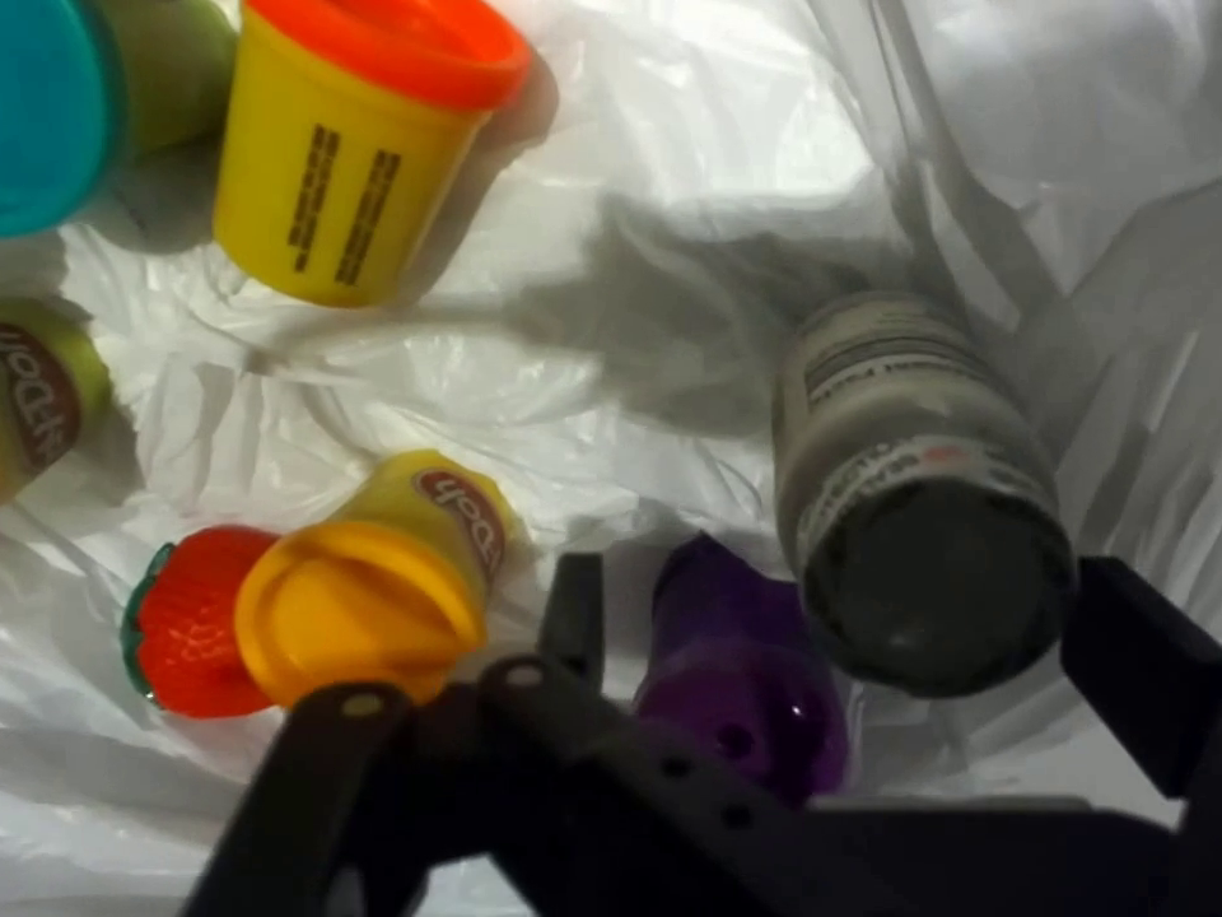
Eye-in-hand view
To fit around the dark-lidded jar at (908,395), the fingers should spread 4.3 centimeters.
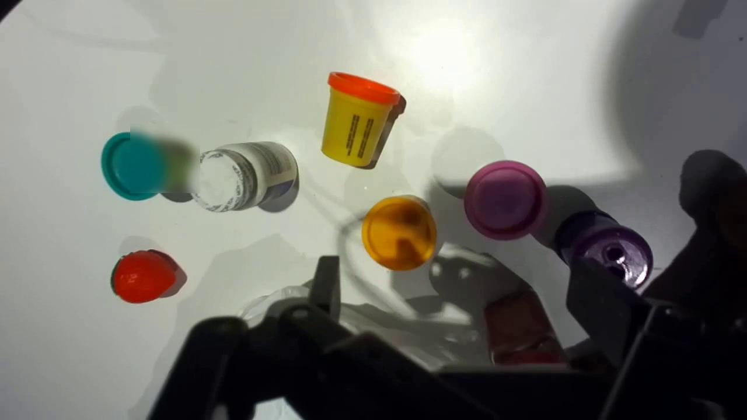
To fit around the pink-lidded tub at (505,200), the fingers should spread 5.2 centimeters.
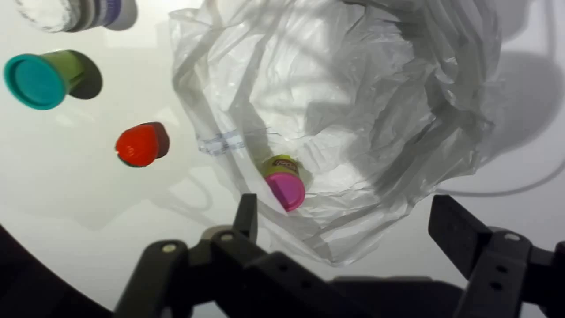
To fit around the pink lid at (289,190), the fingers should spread 3.2 centimeters.
